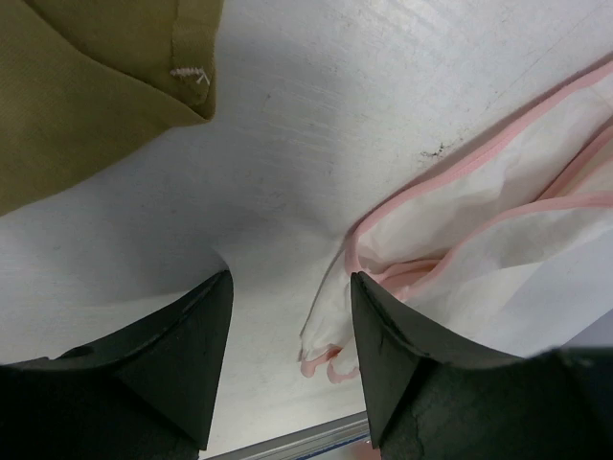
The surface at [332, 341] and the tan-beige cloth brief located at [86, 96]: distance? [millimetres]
about 187 mm
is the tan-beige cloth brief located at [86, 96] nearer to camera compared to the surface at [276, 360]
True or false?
true
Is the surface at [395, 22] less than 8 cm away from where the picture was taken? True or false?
false
